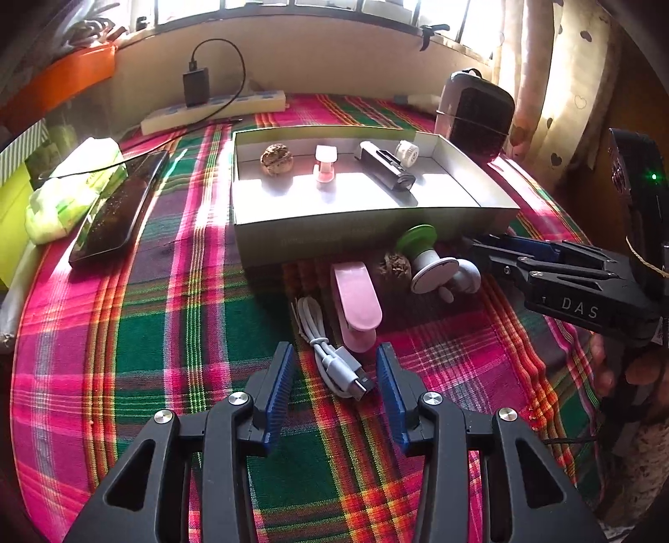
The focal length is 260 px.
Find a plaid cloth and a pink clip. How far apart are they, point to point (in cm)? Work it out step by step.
Plaid cloth: pixel (175, 328), depth ≈ 12.6 cm
Pink clip: pixel (356, 302), depth ≈ 12.3 cm
Difference in the image plane ≈ 10.3 cm
Depth difference = 12.6 − 12.3 = 0.3 cm
Distance = √(difference in the image plane² + depth difference²) = √(10.3² + 0.3²) = 10.3 cm
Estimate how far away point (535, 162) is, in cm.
63.8
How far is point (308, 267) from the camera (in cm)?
16.1
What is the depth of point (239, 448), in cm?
5.9
